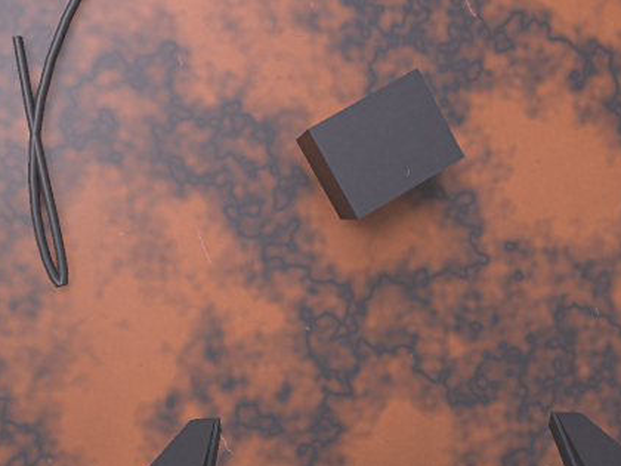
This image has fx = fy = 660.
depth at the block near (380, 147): 0.282 metres
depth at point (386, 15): 0.321 metres
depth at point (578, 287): 0.339 metres
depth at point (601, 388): 0.342 metres
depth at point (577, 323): 0.339 metres
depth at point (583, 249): 0.339 metres
